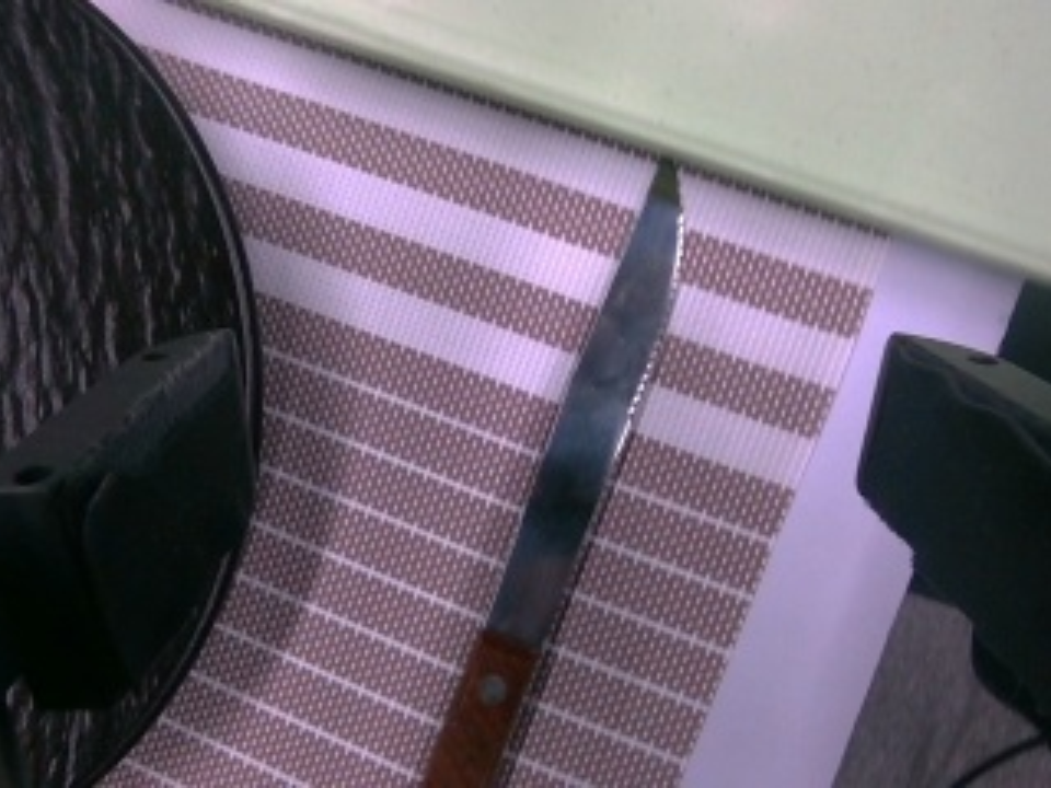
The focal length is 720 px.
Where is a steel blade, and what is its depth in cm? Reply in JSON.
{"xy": [612, 382], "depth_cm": 14.9}
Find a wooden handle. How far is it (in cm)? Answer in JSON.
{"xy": [474, 717], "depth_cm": 14.7}
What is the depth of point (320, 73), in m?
0.164
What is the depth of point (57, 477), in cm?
6.1
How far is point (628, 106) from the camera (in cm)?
15.2
